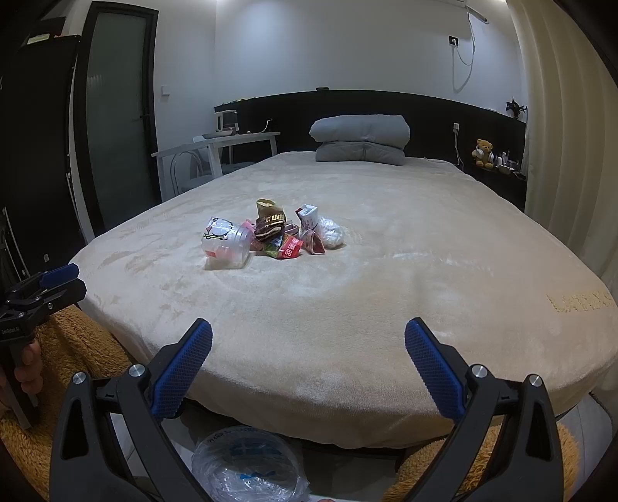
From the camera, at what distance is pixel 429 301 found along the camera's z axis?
11.38 inches

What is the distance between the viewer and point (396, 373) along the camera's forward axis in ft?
0.72

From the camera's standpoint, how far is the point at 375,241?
43.9cm

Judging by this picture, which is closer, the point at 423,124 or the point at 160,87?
the point at 160,87

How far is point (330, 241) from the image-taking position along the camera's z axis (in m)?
0.43

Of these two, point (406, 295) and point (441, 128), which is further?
point (441, 128)

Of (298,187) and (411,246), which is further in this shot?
(298,187)

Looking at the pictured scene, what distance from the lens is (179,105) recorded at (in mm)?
1513

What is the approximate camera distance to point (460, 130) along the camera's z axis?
1512 millimetres

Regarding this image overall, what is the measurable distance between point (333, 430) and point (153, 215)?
792mm

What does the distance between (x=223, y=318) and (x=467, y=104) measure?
2331 millimetres

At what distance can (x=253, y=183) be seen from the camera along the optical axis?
98.2 cm

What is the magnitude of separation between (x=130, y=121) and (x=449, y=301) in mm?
1954

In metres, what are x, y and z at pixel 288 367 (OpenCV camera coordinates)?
(-0.019, 0.125, 0.245)

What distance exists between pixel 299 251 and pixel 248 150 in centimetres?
206.8

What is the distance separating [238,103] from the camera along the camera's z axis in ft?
6.27

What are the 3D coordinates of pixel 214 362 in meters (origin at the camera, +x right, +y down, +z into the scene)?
(-0.114, 0.133, 0.261)
